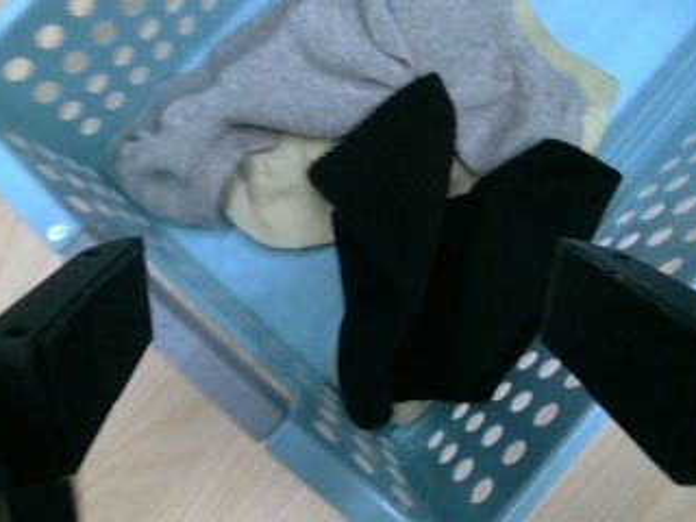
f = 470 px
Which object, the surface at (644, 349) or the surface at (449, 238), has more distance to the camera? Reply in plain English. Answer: The surface at (449, 238) is further.
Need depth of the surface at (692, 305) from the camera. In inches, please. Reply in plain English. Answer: The depth is 2.9 inches.
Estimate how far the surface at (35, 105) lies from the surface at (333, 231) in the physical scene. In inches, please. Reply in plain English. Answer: Roughly 4.9 inches in a straight line.
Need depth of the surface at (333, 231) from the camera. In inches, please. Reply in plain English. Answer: The surface at (333, 231) sits about 8.3 inches away.
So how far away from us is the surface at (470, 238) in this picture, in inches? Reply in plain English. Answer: 7.2 inches from the camera.
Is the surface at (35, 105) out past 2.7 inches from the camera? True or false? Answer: true
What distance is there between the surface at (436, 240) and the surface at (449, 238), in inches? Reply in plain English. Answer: 0.5 inches or so.
